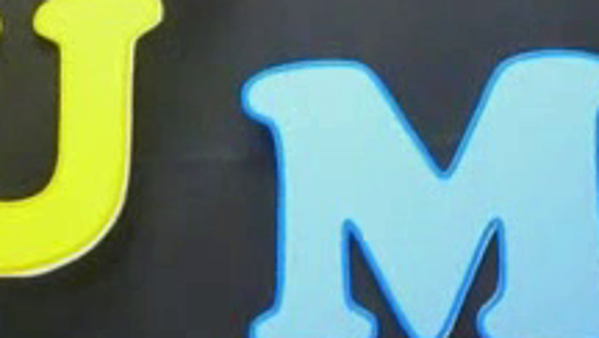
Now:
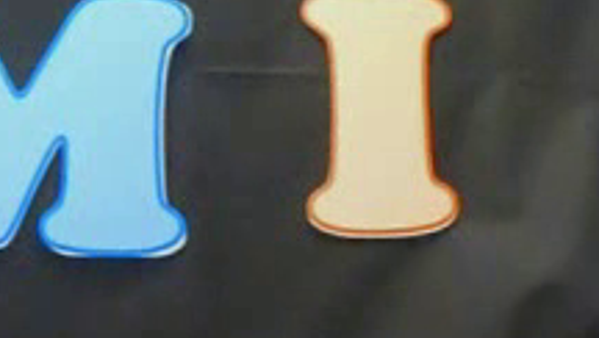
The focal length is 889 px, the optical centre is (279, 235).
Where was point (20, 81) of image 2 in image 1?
[443, 159]
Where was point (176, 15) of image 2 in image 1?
out of view
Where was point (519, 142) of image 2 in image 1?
out of view
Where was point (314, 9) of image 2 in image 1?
out of view
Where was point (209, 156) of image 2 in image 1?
out of view
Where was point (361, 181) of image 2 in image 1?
out of view
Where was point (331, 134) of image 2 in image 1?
out of view
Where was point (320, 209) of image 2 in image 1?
out of view
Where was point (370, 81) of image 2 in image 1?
out of view
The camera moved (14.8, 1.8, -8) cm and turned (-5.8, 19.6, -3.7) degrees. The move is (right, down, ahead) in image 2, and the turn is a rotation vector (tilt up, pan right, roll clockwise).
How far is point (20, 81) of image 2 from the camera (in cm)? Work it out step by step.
Match in image 1: (443, 159)
Lens distortion: too large to triangulate
Depth by eye: about 85.0 cm
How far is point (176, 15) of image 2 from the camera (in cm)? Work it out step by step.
Match in image 1: out of view, so can't triangulate
Depth by eye: about 87.7 cm
